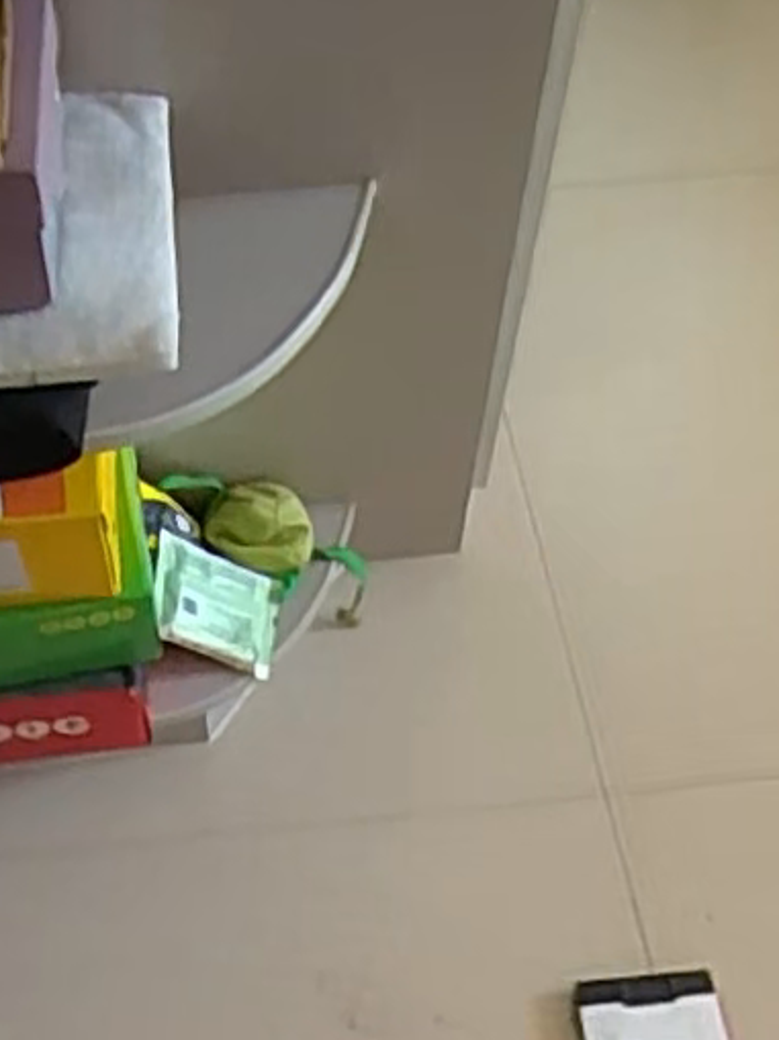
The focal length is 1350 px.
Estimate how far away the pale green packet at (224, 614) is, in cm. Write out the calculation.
Edges: (160, 532), (265, 680)
Physical span ≈ 16.3 cm
Span in pixels = √((265 − 160)² + (680 − 532)²) = 181 px
Distance from the camera = focal length × physical span ÷ span in pixels = 1350 × 16.3 ÷ 181 = 121.6 cm
